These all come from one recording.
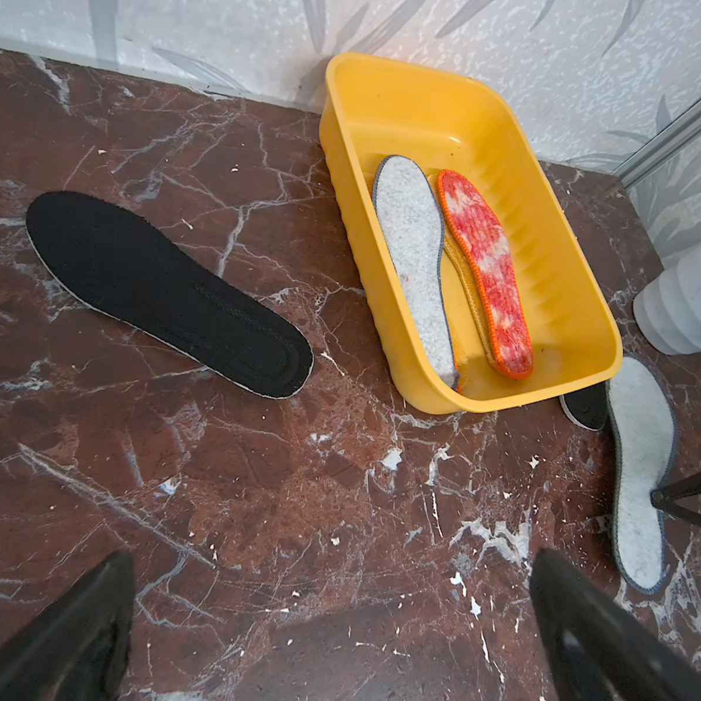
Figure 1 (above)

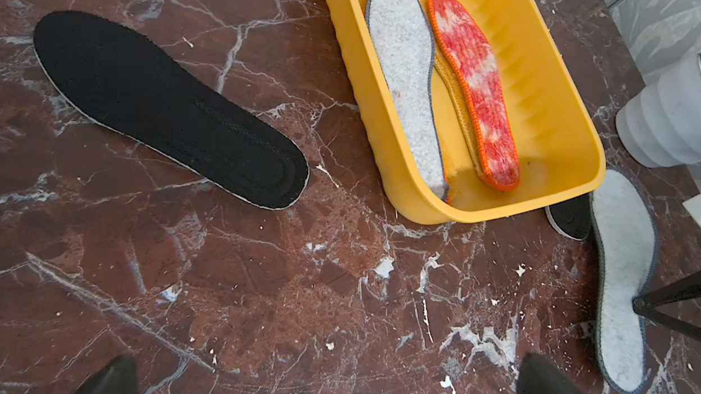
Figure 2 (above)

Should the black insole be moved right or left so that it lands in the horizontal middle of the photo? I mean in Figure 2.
Right.

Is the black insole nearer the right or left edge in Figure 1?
Left.

